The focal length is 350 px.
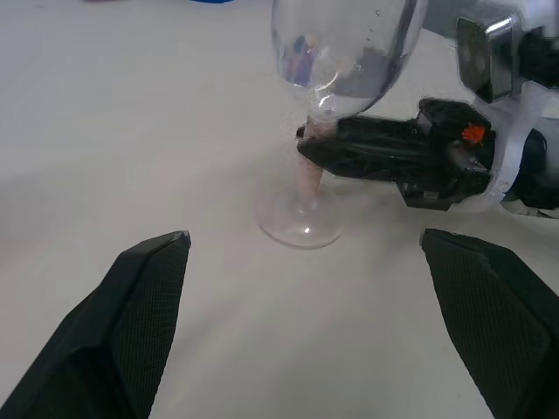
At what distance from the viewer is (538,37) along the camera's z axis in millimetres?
150

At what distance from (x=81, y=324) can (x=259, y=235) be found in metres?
0.17

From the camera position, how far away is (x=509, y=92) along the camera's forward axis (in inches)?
6.65

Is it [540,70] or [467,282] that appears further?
[540,70]

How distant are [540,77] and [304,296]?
15.7 cm

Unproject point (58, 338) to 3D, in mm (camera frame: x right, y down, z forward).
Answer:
(-38, 22, 59)

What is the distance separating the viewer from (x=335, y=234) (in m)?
0.24

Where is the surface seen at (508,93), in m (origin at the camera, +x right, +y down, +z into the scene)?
(0.113, -0.059, 0.169)

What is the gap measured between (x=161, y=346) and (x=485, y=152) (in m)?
0.19

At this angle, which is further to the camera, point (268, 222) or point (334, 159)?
point (268, 222)

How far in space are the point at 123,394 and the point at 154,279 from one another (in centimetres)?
2.3

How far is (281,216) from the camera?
0.804 ft

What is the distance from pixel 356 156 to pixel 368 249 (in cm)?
7.7

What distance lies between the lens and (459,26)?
17.6 centimetres

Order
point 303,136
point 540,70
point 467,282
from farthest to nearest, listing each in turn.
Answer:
point 303,136 > point 540,70 > point 467,282

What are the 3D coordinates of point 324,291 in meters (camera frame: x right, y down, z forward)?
(0.027, 0.047, 0.206)

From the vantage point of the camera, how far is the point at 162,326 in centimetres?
8.0

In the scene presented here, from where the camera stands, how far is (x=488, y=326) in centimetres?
7.2

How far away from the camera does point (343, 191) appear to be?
0.27m

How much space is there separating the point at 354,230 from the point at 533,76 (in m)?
0.13

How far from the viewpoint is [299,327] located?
185 mm

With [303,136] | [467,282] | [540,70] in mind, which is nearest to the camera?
[467,282]
